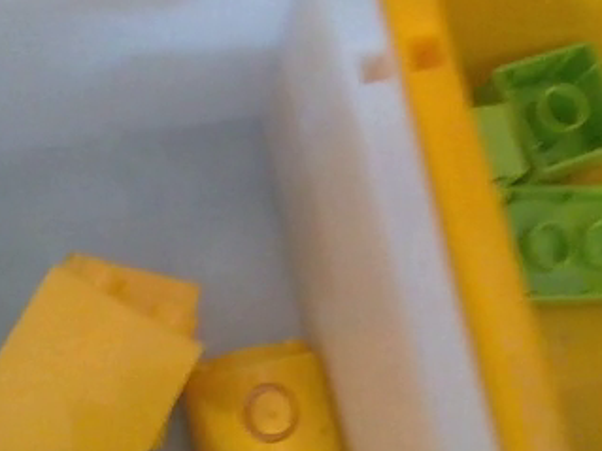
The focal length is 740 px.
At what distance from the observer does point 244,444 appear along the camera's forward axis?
16.3cm

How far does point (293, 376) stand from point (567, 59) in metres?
0.118

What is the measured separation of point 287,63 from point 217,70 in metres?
0.018

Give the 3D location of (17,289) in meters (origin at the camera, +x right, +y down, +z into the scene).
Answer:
(-0.075, 0.017, 0.190)

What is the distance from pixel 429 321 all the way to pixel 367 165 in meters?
0.031

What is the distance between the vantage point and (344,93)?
5.64 inches

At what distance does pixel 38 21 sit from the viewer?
0.469ft

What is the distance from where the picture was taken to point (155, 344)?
0.432 feet

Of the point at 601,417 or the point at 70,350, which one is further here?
the point at 601,417

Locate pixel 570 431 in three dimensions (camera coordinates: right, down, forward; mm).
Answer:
(74, 57, 207)

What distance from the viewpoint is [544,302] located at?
209 mm

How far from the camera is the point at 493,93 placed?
8.36 inches

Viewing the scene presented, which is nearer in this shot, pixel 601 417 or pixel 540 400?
pixel 540 400

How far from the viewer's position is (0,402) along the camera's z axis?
12.3cm

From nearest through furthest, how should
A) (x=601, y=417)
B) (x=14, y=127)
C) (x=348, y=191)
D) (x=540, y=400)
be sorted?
(x=540, y=400) < (x=348, y=191) < (x=14, y=127) < (x=601, y=417)

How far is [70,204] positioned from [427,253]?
10.8cm

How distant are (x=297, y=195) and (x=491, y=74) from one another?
0.234 feet

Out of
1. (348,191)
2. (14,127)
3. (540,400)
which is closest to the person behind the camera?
(540,400)

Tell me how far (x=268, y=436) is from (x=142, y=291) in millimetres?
43

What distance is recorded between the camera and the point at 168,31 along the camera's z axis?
0.158 metres

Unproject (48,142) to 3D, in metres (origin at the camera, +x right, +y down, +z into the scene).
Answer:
(-0.069, -0.023, 0.197)

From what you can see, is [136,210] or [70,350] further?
[136,210]

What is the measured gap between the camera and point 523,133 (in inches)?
8.04
